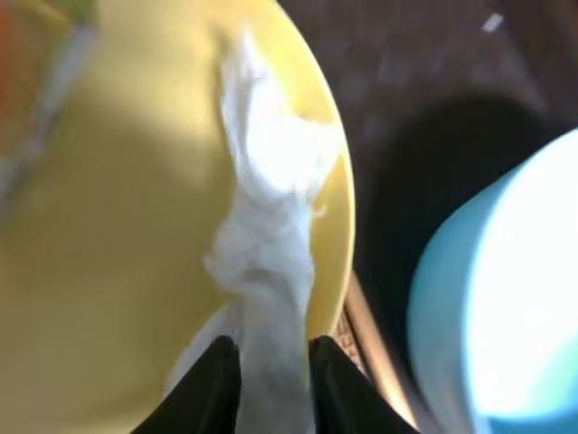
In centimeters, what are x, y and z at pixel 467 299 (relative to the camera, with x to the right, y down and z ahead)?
(4.1, 1.9, 9.1)

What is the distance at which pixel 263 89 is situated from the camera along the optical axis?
0.12 meters

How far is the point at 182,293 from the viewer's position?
11.2 cm

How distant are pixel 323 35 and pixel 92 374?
13.6 cm

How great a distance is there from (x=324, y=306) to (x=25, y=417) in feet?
0.28

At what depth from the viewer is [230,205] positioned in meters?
0.12

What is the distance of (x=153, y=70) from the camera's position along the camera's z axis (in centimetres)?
11.6

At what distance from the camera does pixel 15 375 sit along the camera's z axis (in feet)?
0.33

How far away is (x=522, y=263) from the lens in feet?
0.49

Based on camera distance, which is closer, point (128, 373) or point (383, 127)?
point (128, 373)

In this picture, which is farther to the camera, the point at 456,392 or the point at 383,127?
the point at 383,127

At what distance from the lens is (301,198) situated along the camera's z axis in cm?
11.2

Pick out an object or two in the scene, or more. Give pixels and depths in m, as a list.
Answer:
- blue bowl (532,277): 0.150 m
- white tissue (265,217): 0.111 m

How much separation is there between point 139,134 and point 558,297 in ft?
0.53

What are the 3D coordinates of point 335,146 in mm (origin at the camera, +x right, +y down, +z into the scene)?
(13, -20, 113)

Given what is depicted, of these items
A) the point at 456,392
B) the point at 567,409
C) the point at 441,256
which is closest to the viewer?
the point at 456,392

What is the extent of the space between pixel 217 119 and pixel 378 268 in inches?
2.90

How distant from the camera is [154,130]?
0.12 m
